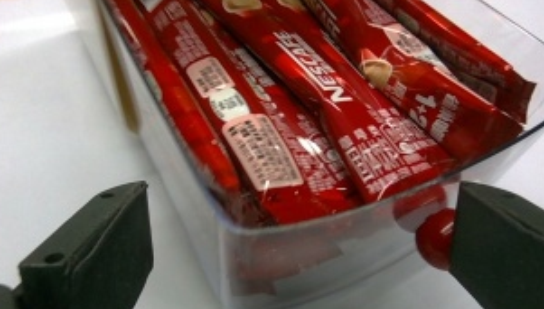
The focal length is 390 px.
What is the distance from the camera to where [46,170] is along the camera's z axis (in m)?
0.18

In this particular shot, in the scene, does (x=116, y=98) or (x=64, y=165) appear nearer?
(x=116, y=98)

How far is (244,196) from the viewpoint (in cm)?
9.7

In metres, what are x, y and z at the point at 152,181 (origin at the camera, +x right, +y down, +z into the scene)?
(-0.053, 0.012, 0.175)

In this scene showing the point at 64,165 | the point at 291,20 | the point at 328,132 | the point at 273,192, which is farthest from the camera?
the point at 64,165

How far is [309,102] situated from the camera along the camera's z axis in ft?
0.41

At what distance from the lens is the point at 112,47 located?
14.1cm

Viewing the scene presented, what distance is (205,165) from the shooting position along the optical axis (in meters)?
0.10

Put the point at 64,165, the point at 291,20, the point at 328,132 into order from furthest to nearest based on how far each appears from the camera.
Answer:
the point at 64,165 > the point at 291,20 > the point at 328,132

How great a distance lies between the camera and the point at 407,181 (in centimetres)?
9.8

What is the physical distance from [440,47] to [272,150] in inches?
2.95

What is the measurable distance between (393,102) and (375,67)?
0.56 inches

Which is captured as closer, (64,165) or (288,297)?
(288,297)

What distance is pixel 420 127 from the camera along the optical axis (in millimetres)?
130

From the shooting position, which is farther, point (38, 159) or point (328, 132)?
point (38, 159)

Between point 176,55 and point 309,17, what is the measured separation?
0.06 m

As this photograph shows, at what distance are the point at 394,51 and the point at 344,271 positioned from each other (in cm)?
7.8

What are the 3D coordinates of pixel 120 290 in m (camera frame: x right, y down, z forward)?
(-0.031, 0.028, 0.079)

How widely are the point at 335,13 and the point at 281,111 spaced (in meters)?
0.06

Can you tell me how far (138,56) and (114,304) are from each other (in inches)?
2.90

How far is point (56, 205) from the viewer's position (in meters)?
0.16

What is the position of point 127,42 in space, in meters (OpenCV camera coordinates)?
(-0.045, -0.035, 0.124)

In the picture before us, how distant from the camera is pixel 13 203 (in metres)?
0.16
